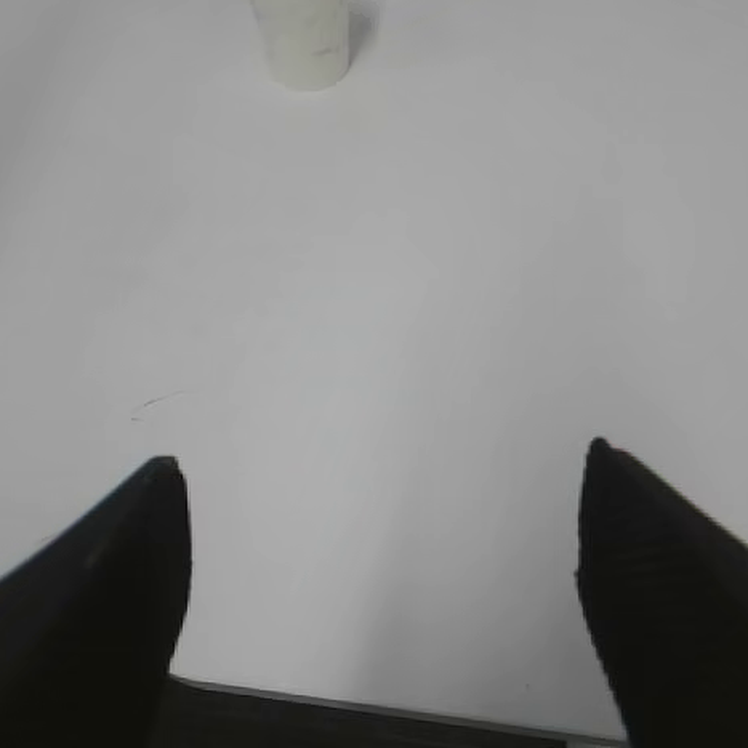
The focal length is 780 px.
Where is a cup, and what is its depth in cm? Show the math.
Location: (300, 31)
Opposite edges: (261, 35), (349, 35)
Size in the image = 349 - 261 = 88 px
True size ~ 5.8 cm
Distance = focal length * true size / size in the image = 780 * 5.8 / 88 = 51.4 cm
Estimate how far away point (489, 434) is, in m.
0.373
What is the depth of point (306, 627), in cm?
32.5
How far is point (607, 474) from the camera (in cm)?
11.1
